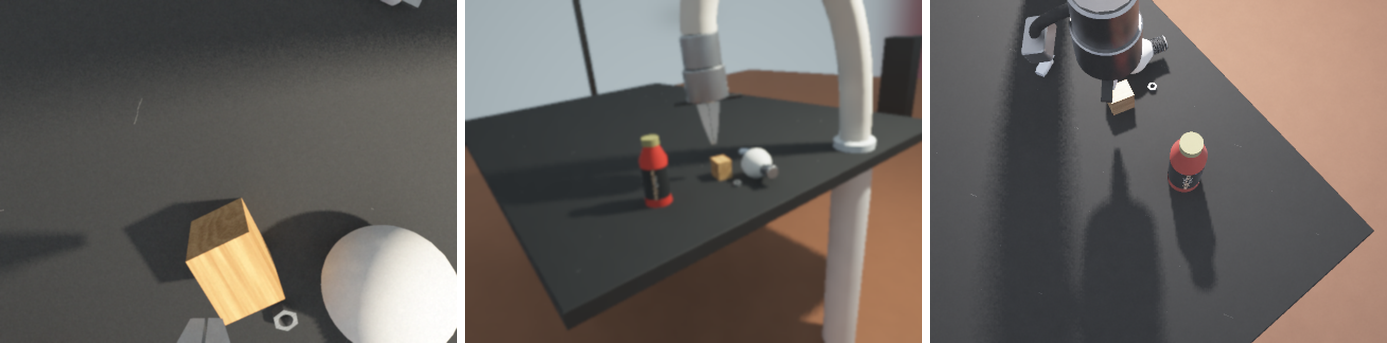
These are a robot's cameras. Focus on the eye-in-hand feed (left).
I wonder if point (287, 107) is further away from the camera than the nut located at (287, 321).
no
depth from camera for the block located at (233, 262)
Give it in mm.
around 138 mm
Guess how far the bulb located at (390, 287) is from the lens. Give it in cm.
around 13.1 cm
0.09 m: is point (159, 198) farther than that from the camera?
yes
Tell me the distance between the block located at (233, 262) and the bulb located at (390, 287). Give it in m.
around 0.063 m
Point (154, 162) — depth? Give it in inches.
around 6.5 in
